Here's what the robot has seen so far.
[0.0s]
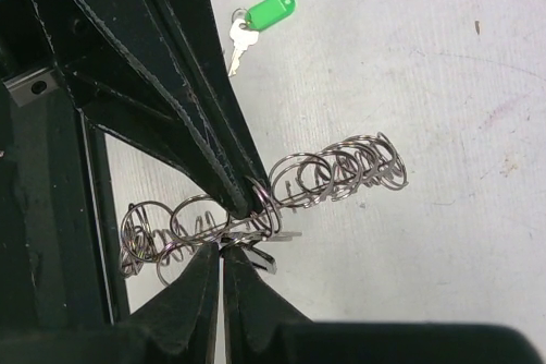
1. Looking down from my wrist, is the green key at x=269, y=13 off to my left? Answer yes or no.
no
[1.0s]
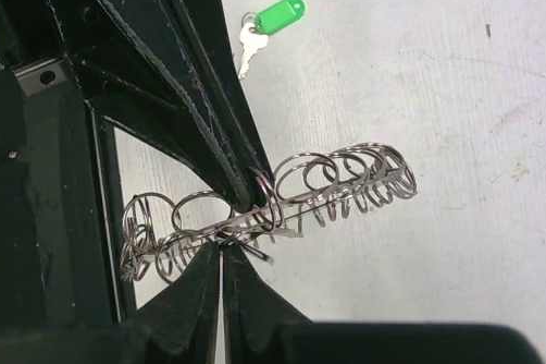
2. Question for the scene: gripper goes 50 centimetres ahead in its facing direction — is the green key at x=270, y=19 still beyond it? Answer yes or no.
no
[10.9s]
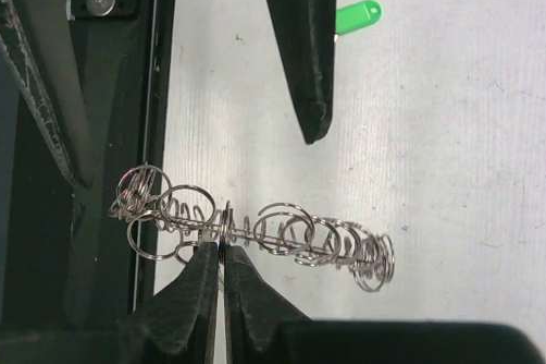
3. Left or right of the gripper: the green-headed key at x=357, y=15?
right
